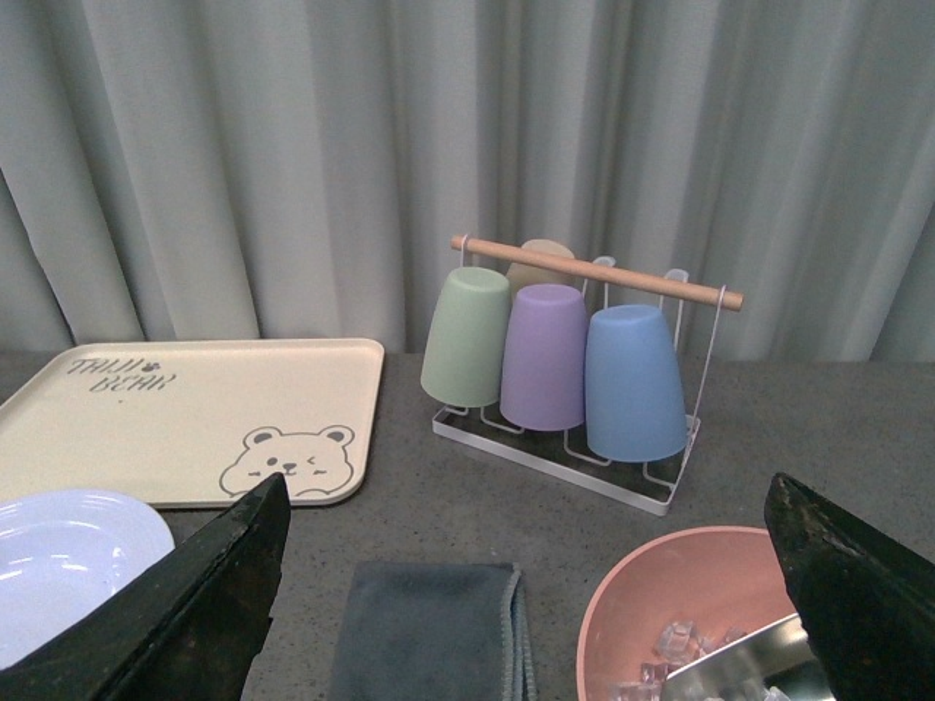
- tool-frame up/down offset to the pink bowl at (687, 586): 218 millimetres down.
- L/R offset from the fingertips to the pink bowl at (687, 586): 121 millimetres to the right.
- gripper approach distance the pink bowl at (687, 586): 152 millimetres.
